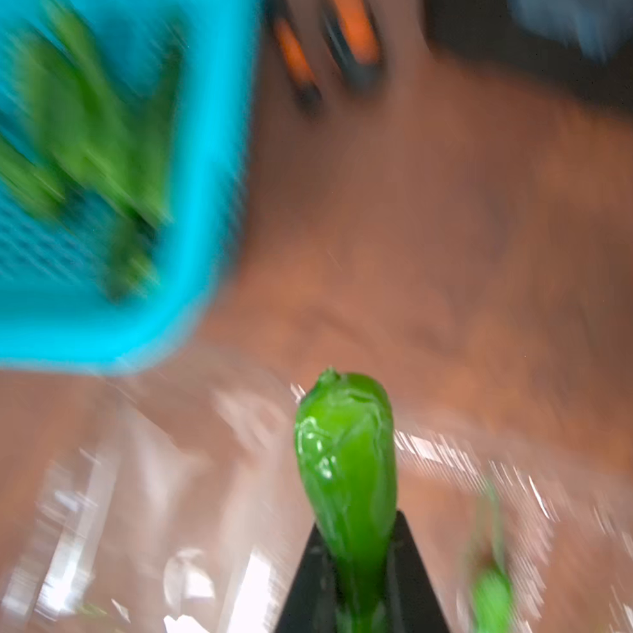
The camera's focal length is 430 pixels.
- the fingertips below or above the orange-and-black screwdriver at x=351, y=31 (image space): below
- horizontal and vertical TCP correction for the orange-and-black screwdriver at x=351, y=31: left 1 centimetre, up 10 centimetres
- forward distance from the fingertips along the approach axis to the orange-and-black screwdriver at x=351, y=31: 21 centimetres
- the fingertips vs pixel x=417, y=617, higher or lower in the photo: higher
